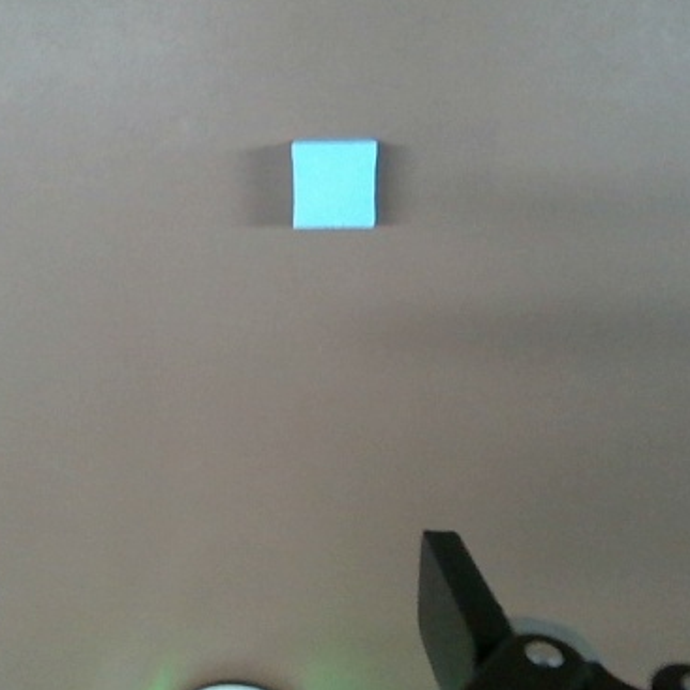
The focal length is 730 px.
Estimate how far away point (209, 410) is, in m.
0.623
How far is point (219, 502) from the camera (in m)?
0.644
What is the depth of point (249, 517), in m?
0.645
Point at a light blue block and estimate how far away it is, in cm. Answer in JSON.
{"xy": [331, 170], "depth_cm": 52.4}
